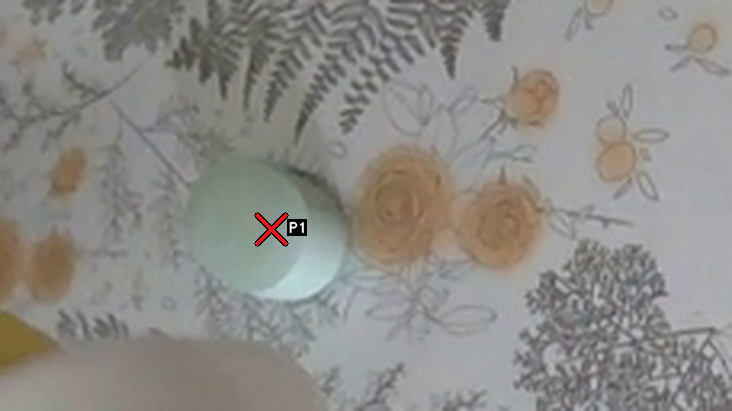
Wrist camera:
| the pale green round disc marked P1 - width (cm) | 5 |
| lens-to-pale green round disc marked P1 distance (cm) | 40 |
